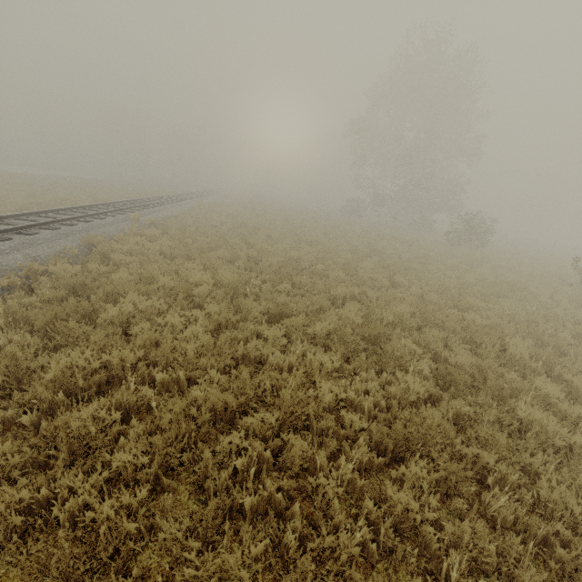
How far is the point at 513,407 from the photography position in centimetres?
501

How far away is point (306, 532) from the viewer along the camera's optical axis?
9.14ft

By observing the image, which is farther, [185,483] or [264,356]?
[264,356]

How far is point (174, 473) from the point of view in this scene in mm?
3311

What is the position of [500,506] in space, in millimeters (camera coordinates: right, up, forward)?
(2511, -2588, 3486)

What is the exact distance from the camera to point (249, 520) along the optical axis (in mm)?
3037

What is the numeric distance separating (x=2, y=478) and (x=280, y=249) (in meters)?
12.1

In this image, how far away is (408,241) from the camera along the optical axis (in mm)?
21016

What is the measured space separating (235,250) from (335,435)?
8778 mm

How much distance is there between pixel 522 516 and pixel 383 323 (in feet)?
14.4

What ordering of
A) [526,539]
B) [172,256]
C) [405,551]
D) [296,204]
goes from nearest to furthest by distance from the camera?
[405,551] < [526,539] < [172,256] < [296,204]

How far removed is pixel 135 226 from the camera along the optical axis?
13.3m

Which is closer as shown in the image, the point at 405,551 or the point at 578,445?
the point at 405,551

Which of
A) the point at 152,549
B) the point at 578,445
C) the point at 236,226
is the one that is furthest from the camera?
the point at 236,226

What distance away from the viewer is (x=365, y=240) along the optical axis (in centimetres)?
2005

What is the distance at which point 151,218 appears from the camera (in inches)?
600

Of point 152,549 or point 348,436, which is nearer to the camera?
point 152,549

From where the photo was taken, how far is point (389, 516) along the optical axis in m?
2.90

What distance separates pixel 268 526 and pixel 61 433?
240cm

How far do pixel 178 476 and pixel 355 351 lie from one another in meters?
4.26

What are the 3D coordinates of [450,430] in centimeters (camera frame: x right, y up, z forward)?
(208, -182, 379)
